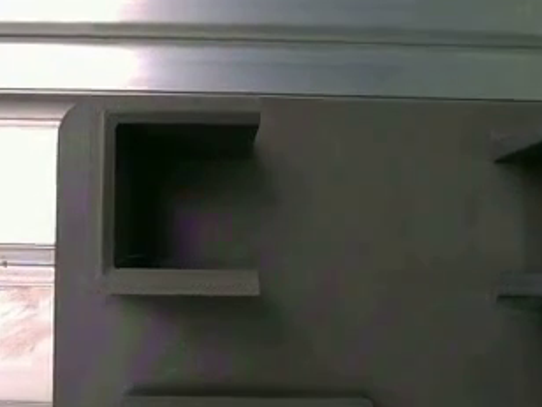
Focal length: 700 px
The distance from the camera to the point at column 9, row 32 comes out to 7.1 inches.
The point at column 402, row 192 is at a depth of 7.0 inches.
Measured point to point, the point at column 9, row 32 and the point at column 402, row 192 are 4.3 inches apart.
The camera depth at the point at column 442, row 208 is 7.0 inches.
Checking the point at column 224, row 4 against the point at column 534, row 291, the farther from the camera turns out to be the point at column 224, row 4.
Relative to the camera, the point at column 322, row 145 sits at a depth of 7.0 inches.
